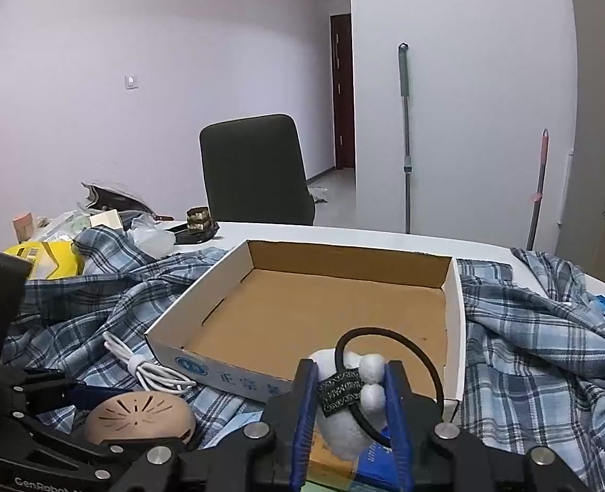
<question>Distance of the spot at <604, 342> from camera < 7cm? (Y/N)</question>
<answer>N</answer>
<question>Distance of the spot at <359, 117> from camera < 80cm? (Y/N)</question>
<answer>N</answer>
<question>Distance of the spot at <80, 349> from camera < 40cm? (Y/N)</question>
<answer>Y</answer>
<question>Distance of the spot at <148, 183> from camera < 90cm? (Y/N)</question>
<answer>N</answer>
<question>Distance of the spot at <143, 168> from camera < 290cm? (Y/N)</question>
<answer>Y</answer>
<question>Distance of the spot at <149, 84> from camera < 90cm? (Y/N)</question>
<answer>N</answer>
